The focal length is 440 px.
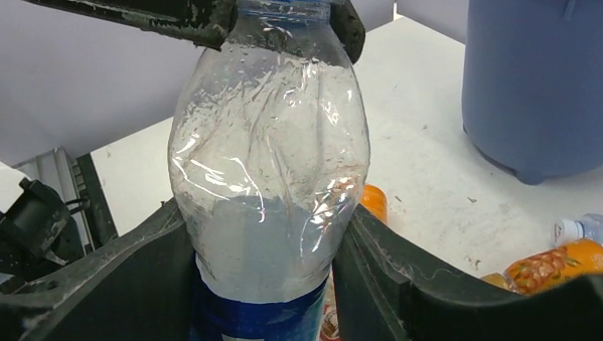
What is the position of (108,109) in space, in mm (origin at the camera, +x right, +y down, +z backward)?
(-345, -109, -753)

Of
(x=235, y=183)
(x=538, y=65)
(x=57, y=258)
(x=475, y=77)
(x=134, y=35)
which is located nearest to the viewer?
(x=235, y=183)

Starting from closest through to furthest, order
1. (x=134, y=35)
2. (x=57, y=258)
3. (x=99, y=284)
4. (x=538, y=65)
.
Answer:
(x=99, y=284) → (x=538, y=65) → (x=57, y=258) → (x=134, y=35)

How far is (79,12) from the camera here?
4.62 inches

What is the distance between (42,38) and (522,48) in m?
0.651

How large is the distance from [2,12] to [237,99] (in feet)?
2.171

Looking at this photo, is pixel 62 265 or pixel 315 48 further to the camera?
pixel 62 265

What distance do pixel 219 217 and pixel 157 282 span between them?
2.3cm

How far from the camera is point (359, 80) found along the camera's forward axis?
79.7 centimetres

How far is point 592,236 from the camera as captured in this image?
1.543 feet

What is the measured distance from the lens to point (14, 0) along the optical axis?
22.92 inches

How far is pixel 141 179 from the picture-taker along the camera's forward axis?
2.211 ft

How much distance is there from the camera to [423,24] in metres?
0.923

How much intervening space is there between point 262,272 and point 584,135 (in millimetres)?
514

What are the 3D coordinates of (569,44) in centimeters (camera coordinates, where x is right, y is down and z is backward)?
(25.6, -12.1, -42.8)

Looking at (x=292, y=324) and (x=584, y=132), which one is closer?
(x=292, y=324)

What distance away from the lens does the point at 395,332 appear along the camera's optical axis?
7.3 cm

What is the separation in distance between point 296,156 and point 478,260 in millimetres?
463

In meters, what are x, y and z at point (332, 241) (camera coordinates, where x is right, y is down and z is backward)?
(0.008, 0.019, -0.118)

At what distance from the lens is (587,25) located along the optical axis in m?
0.407

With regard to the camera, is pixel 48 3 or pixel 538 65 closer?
pixel 48 3

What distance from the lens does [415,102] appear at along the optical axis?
736 mm

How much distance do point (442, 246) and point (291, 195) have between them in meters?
0.461
